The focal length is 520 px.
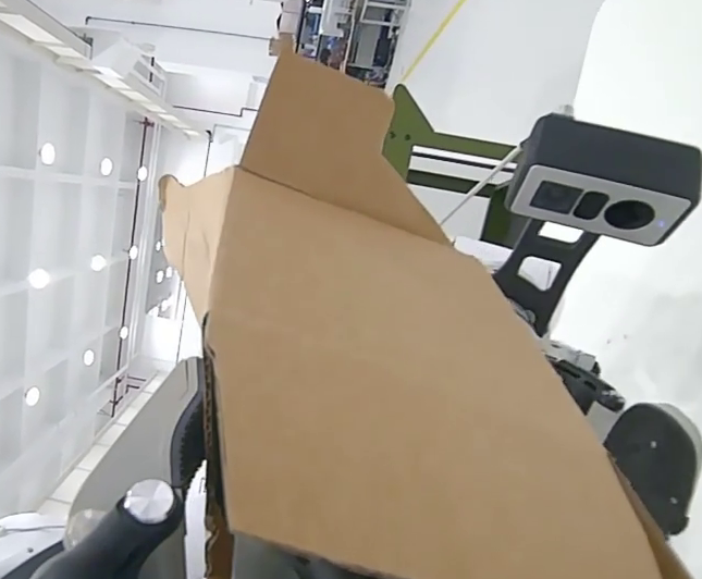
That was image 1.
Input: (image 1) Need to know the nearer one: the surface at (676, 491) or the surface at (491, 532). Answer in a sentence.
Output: The surface at (491, 532) is nearer the lens.
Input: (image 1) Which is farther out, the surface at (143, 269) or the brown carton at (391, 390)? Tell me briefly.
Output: The surface at (143, 269).
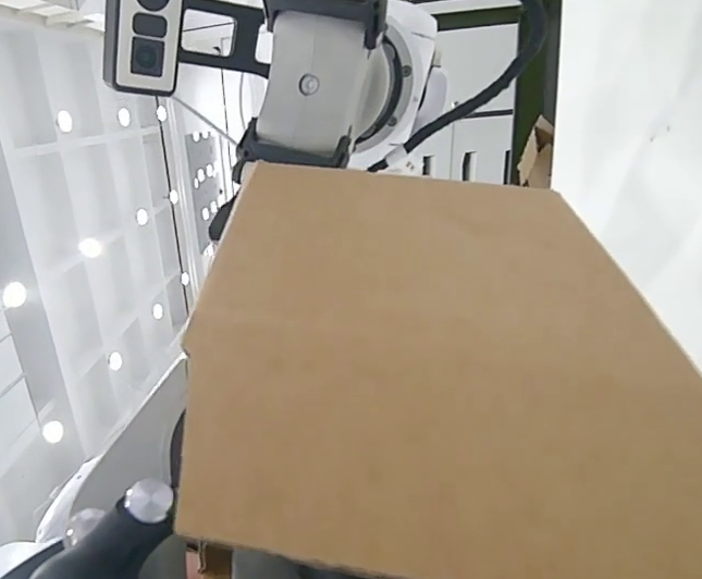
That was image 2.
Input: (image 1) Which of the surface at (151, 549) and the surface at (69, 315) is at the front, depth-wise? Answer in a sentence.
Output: It's the surface at (151, 549).
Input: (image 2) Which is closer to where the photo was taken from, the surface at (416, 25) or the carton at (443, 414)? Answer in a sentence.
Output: That would be the carton at (443, 414).
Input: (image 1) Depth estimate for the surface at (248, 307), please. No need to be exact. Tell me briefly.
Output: 94 mm or so.
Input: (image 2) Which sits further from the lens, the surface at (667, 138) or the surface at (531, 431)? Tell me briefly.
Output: The surface at (667, 138), I'd say.
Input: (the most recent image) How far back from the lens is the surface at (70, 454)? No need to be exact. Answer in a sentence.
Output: The depth is 4692 mm.
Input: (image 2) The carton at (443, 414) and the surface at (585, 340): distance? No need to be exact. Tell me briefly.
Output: approx 38 mm
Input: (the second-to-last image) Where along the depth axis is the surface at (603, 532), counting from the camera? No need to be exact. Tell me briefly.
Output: Looks like 85 mm.
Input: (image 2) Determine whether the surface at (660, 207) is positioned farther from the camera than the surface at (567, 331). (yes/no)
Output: Yes
